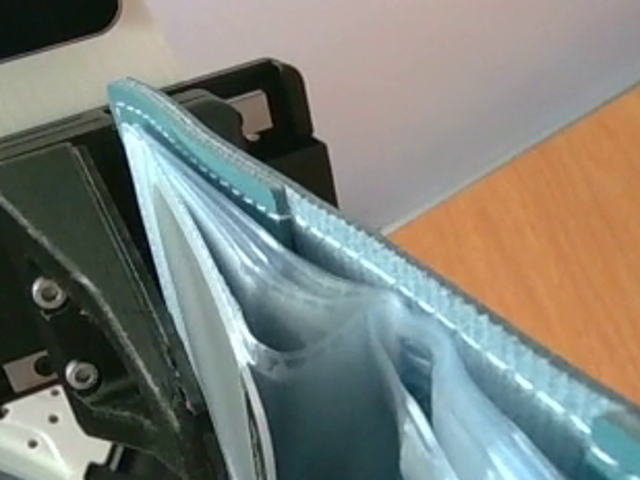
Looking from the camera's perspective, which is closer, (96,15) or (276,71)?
(96,15)

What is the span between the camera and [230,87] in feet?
0.65

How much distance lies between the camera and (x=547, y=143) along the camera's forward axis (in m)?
0.65

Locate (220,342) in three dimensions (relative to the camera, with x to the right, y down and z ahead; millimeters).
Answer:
(-12, 13, 98)

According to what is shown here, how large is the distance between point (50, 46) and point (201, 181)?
8.0cm

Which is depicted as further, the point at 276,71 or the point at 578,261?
the point at 578,261

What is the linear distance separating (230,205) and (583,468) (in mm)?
53

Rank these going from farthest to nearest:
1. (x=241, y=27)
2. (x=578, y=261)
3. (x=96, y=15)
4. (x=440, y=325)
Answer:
1. (x=241, y=27)
2. (x=578, y=261)
3. (x=96, y=15)
4. (x=440, y=325)

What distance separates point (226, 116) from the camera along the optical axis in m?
0.17

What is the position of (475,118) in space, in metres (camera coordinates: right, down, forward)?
(0.132, -0.102, 0.720)

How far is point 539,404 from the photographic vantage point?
6.9 centimetres

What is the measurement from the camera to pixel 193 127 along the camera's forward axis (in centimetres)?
10.9

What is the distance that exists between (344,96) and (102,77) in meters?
0.53

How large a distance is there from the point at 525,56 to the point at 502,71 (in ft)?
0.07

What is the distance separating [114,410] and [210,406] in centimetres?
5.4

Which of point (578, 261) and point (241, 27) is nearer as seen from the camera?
point (578, 261)

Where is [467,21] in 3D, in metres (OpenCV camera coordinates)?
(0.114, -0.169, 0.665)

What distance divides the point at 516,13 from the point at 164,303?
1.926 ft

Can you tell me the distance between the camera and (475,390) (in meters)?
0.07

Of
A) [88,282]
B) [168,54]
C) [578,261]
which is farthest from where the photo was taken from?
[578,261]

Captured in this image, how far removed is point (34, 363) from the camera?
7.78 inches

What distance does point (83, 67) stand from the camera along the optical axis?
0.575 feet

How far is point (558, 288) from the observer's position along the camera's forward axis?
55.0 centimetres
